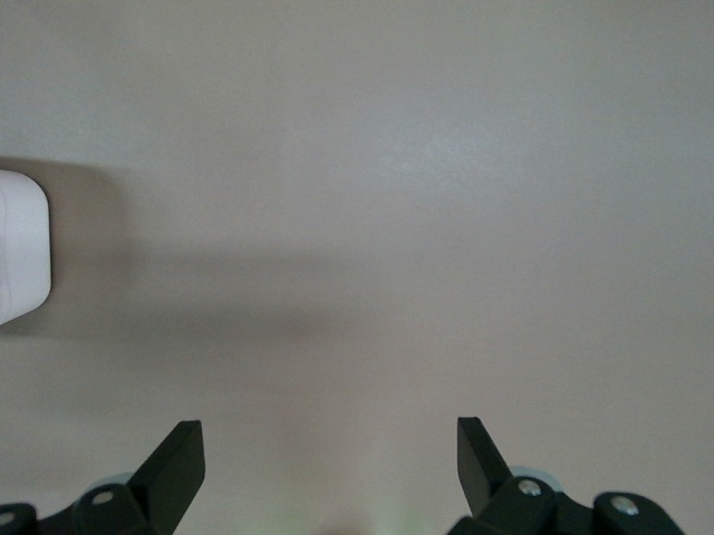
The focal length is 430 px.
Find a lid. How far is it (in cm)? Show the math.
Position in the image: (21, 245)
Edges: (26, 175), (26, 313)
Span in the image = 313 - 175 = 138 px
Real span ≈ 18.3 cm
Depth = focal length · real span / span in the image = 430 · 18.3 / 138 = 57.0 cm
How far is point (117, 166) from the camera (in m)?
0.59
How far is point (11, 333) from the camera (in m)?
0.63
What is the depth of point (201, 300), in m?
0.62
